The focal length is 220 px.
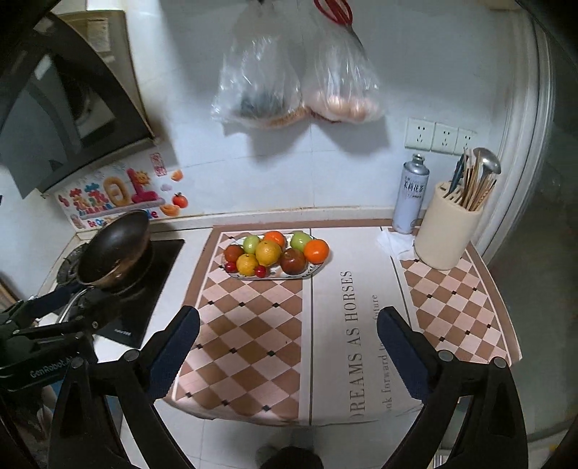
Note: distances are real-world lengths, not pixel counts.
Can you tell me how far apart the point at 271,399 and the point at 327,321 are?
207mm

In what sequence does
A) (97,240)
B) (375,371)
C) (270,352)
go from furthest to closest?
(97,240) → (270,352) → (375,371)

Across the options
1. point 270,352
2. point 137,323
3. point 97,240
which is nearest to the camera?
point 270,352

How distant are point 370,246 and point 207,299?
0.467 m

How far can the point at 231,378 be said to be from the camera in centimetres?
38.8

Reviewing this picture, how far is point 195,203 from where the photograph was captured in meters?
0.698

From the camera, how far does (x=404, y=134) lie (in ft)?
1.611

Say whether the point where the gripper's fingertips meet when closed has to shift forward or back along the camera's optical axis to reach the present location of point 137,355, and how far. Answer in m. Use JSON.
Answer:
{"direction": "back", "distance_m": 0.062}

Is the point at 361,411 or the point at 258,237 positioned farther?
the point at 258,237

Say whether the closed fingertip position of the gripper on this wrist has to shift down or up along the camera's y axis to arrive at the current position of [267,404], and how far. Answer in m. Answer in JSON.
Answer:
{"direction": "down", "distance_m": 0.267}

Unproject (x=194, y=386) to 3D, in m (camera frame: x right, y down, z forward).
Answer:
(-0.194, 0.298, 0.373)

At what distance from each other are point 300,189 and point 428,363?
2.044ft

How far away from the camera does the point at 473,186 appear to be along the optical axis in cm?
37.3

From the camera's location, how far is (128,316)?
0.498m

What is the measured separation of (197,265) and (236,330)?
25.1 centimetres

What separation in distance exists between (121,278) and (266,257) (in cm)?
40.3

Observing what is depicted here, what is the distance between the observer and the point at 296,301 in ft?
1.681

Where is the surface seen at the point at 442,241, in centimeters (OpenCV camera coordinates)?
(39.2, -0.8, 46.6)

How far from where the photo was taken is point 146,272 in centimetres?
61.3

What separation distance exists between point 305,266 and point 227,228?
1.078 ft

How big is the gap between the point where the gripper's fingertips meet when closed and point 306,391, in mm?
336

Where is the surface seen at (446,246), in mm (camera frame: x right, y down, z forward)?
(404, 5, 464)

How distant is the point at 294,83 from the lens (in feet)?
1.264

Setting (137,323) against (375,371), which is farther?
(137,323)

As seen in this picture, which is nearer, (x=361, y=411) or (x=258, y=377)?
(x=361, y=411)

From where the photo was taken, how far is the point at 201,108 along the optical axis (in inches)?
18.55

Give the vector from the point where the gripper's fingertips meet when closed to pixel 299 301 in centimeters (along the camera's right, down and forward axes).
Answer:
(2.8, 9.6, 38.0)
